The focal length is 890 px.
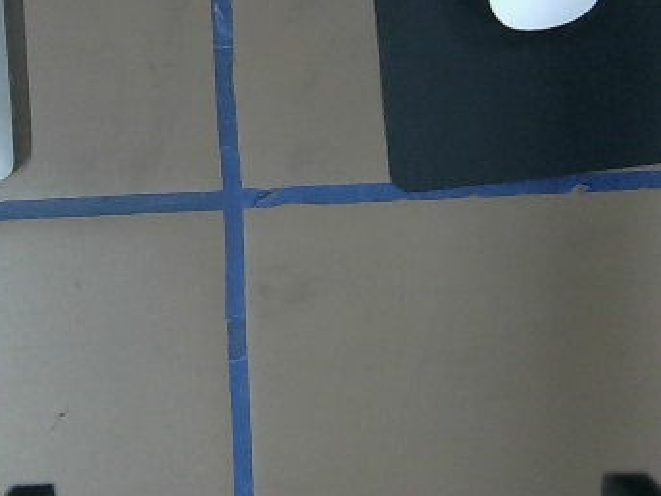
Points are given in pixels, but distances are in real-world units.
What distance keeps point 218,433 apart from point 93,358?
7.6 centimetres

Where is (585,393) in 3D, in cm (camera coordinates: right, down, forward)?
(13.3, 7.5, 48.9)

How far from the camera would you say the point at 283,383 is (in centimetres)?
47.2

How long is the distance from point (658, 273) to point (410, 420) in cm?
14.9

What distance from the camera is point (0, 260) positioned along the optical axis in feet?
1.458

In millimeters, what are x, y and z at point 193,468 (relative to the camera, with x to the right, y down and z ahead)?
(-73, 116, 477)

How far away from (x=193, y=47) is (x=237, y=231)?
0.313 ft

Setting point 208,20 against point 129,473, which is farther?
point 129,473

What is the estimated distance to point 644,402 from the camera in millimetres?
494

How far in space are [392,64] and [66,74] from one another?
0.162 metres

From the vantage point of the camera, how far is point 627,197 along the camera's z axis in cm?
47.0

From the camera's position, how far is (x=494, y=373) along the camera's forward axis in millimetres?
482

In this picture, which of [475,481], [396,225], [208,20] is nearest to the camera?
[208,20]

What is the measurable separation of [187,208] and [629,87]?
0.230 m

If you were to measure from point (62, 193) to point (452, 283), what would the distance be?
0.670 ft

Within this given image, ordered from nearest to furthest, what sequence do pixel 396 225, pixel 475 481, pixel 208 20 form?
pixel 208 20
pixel 396 225
pixel 475 481

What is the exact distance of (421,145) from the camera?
0.452 m

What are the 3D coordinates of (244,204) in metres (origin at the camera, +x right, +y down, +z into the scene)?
(-0.043, -0.022, 0.451)

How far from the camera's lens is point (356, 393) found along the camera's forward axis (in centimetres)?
47.7

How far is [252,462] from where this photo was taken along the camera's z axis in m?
0.480

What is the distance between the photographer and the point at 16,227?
442 mm

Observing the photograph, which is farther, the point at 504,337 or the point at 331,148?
the point at 504,337
